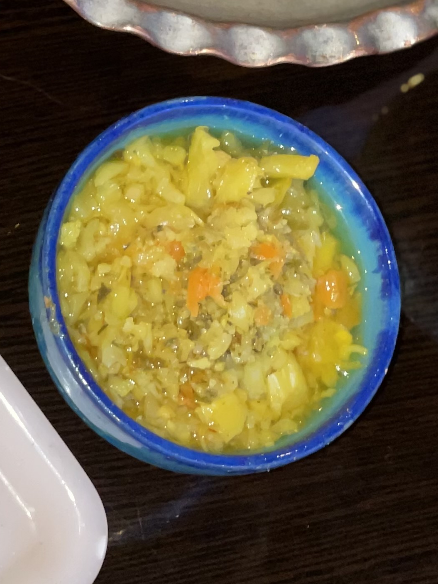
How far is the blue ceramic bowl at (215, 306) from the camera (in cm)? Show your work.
Endpoints: (215, 98), (215, 475)
Actual size ≈ 9.2 cm
Size in the image = 475 − 98 = 377 px
Focal length ≈ 3090 px
Distance from the camera = focal length × actual size / size in the image = 3090 × 9.2 / 377 = 75.4 cm
